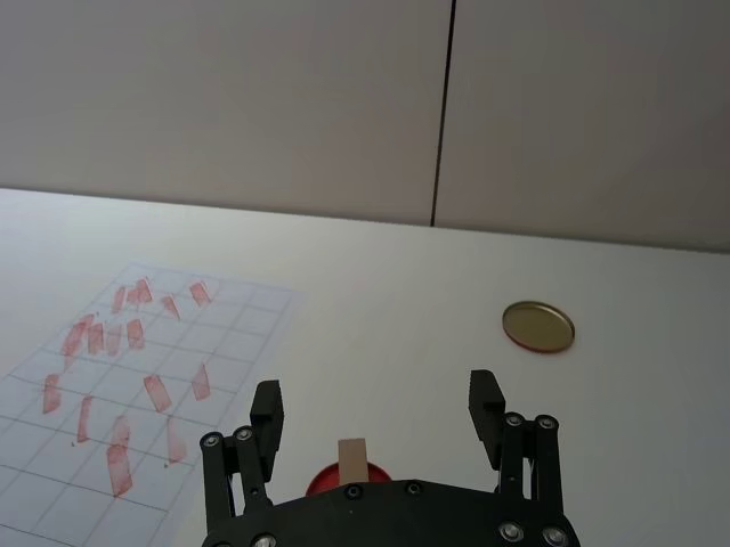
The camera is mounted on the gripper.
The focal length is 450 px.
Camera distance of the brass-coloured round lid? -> The camera is 16.3 inches from the brass-coloured round lid.
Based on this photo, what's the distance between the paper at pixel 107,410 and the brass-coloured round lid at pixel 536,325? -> I get 14.7 inches.
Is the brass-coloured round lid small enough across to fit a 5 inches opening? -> Yep.
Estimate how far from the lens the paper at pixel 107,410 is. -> The paper at pixel 107,410 sits about 14.0 inches away.
